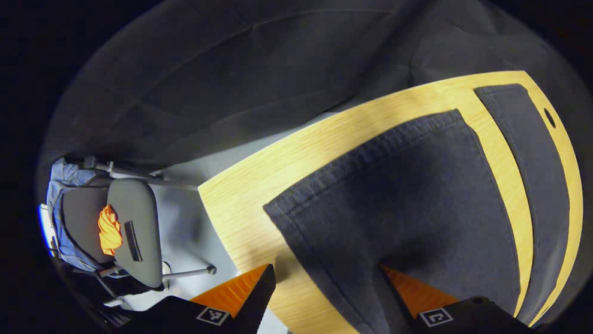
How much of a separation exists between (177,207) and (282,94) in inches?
33.18

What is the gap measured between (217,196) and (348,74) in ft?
2.21

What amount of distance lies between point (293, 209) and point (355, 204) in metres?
0.04

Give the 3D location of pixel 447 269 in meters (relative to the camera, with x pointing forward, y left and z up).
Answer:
(0.098, -0.122, -0.093)

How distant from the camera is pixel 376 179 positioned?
12.6 centimetres

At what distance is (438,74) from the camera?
1.665 feet

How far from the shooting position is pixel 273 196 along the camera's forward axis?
0.14 meters

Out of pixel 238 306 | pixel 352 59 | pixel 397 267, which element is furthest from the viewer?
pixel 352 59

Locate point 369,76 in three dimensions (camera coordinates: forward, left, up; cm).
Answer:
(66.2, -27.3, 42.9)

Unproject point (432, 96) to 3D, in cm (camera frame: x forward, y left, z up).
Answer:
(13.7, -12.2, 8.1)

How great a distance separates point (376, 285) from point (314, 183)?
0.316 ft

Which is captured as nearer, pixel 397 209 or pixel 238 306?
pixel 238 306

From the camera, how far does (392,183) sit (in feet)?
0.41

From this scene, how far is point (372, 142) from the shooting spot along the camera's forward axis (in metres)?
0.13

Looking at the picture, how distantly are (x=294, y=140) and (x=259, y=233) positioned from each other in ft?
0.27

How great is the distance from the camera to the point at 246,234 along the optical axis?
0.447ft

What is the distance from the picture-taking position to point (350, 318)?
0.11 m

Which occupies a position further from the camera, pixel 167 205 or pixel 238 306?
pixel 167 205

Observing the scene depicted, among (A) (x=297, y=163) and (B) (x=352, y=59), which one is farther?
(B) (x=352, y=59)

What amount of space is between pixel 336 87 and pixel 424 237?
0.70 m

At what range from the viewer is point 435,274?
10.0 cm

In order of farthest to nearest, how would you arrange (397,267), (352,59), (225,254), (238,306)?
1. (225,254)
2. (352,59)
3. (397,267)
4. (238,306)

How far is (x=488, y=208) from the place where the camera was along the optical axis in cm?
10.2
